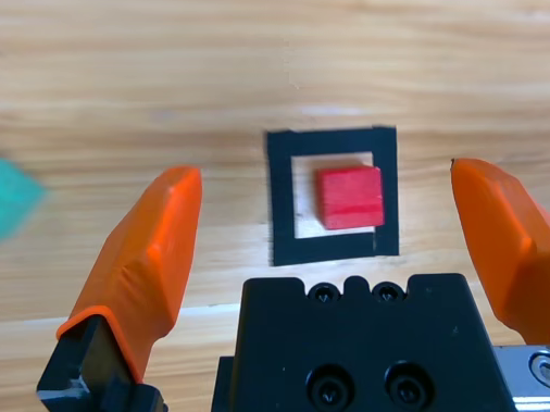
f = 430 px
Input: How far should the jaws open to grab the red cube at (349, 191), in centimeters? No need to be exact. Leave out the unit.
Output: 5
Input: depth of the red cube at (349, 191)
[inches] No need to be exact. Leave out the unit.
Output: 12
